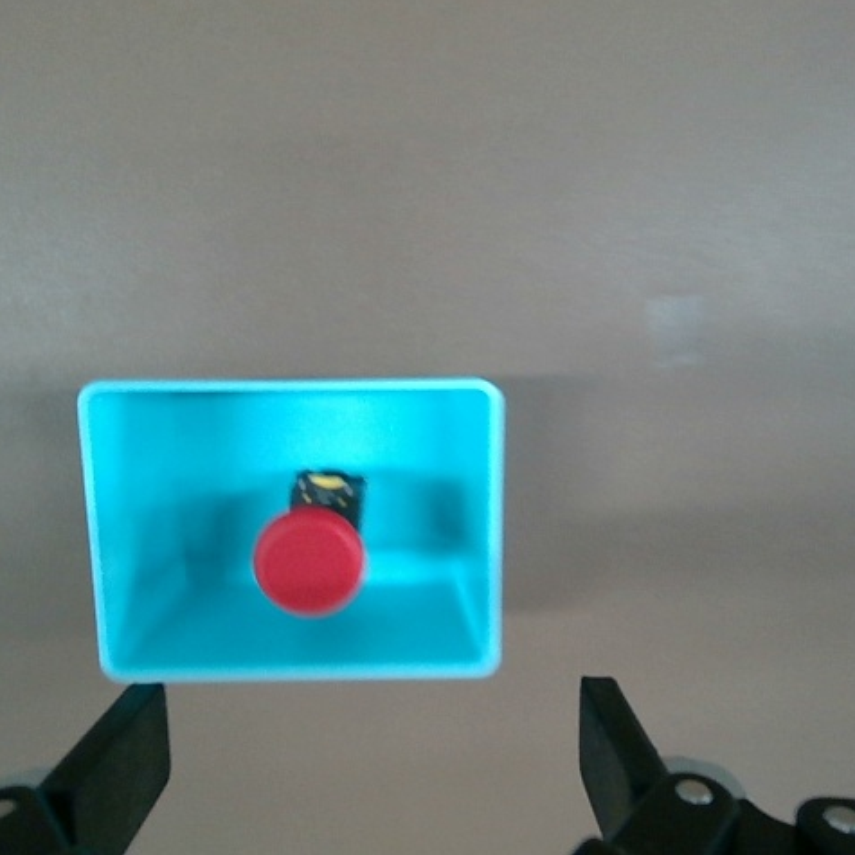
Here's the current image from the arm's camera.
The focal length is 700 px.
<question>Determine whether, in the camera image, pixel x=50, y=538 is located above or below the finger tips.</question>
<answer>Above.</answer>
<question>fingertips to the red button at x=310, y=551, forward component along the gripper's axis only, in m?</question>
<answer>Approx. 0.071 m.</answer>
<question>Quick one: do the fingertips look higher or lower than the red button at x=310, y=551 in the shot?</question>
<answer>Lower.</answer>
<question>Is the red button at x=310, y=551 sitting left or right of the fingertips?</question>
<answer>left</answer>
